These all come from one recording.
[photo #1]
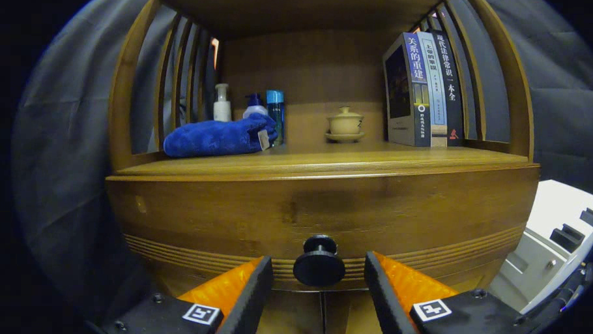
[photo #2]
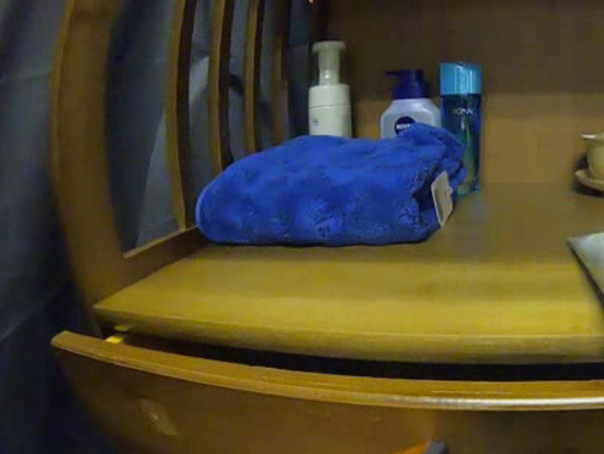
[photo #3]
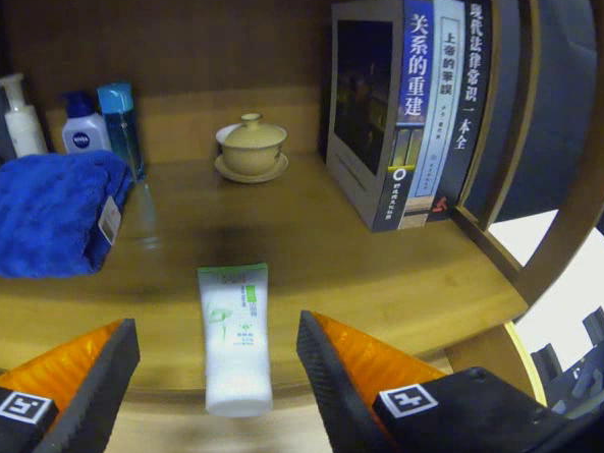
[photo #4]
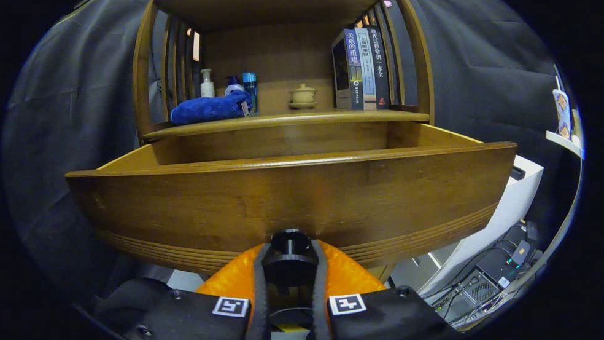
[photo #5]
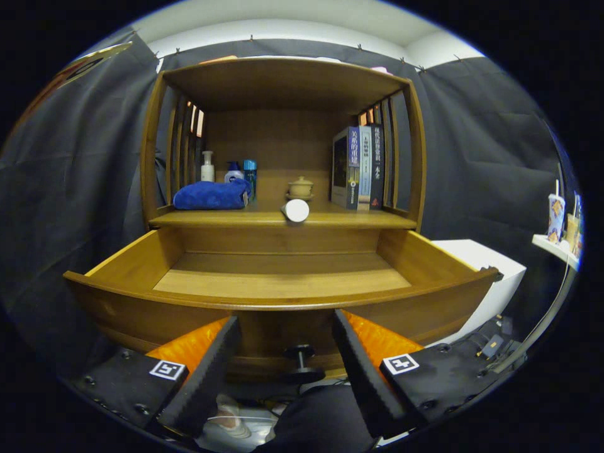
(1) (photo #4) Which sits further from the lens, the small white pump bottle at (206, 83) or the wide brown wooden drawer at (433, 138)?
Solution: The small white pump bottle
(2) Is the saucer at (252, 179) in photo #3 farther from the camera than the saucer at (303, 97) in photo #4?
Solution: No
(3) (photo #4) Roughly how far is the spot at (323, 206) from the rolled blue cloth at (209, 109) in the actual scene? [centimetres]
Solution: 40.3 cm
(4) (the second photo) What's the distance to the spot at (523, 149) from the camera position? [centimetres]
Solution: 50.0 cm
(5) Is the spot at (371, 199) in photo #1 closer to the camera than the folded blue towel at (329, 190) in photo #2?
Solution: Yes
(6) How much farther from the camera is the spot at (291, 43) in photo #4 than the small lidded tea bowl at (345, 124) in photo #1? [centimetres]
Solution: 13.0 cm
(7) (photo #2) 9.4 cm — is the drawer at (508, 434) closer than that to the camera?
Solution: No
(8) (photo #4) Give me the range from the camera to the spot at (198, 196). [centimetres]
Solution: 13.7 cm
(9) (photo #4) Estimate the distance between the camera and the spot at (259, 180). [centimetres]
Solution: 13.4 cm
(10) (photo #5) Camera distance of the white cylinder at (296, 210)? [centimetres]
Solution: 34.9 cm
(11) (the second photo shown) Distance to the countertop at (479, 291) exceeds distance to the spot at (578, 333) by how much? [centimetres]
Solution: 6.5 cm
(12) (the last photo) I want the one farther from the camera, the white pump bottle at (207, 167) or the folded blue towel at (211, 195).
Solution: The white pump bottle
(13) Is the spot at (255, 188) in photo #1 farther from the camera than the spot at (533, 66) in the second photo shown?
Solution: No
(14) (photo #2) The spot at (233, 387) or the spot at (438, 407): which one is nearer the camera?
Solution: The spot at (438, 407)
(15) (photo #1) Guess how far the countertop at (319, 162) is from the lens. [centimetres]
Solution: 21.2 cm
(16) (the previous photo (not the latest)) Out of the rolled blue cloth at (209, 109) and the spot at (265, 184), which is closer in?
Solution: The spot at (265, 184)
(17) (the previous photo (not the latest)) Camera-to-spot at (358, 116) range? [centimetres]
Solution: 33.2 cm
